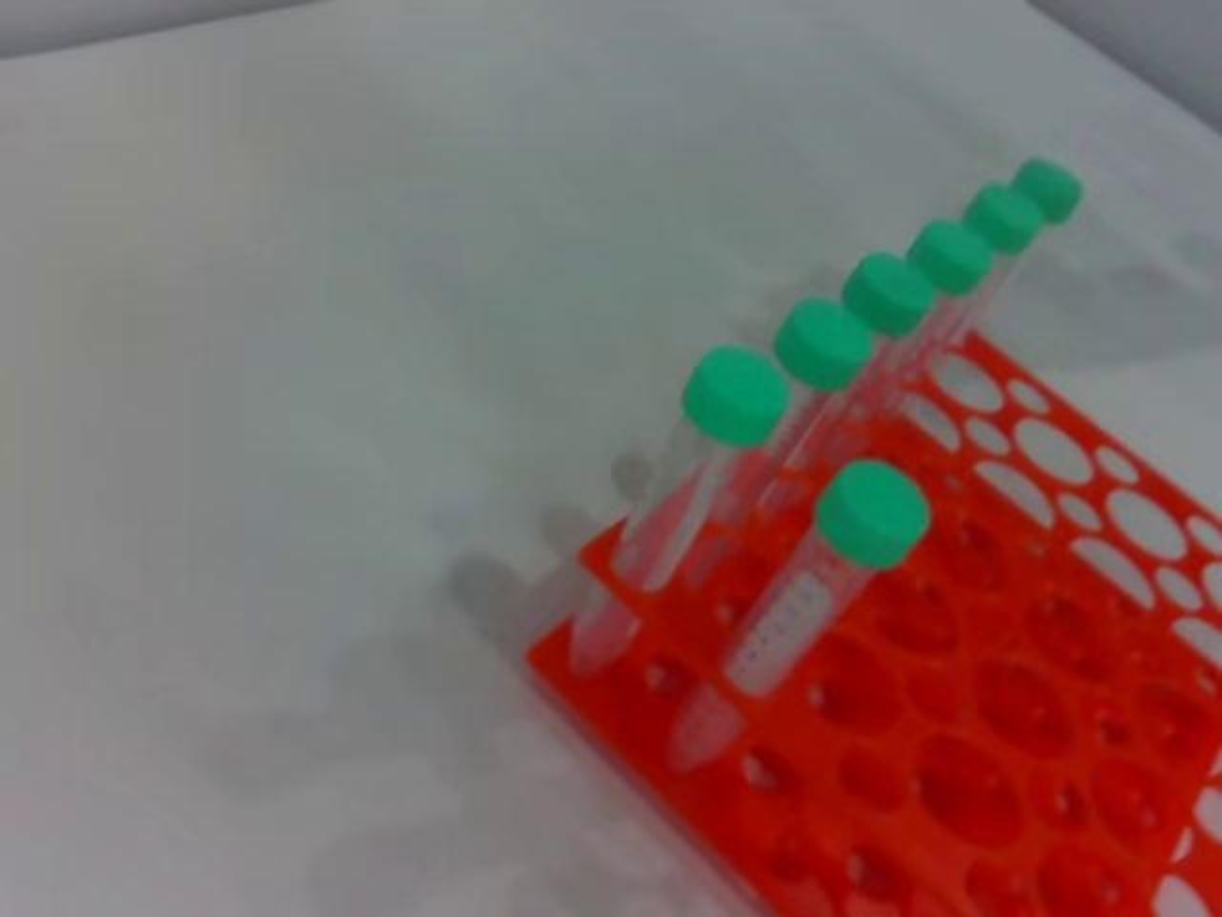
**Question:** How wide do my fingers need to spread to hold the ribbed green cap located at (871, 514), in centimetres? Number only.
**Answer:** 1.9

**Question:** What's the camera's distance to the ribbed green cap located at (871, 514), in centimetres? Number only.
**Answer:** 21.4

